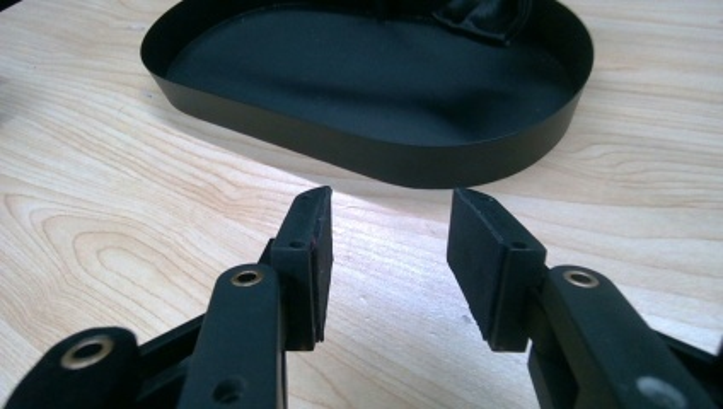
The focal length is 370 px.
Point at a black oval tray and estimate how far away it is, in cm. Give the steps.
Location: (425, 106)
Endpoints: (164, 93), (578, 93)
Apparent size = 578 - 164 = 414 px
Actual size ≈ 25.1 cm
Distance = focal length · actual size / apparent size = 370 · 25.1 / 414 = 22.4 cm
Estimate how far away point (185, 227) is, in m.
0.19
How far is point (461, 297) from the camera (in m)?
0.15
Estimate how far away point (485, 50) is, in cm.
23.9
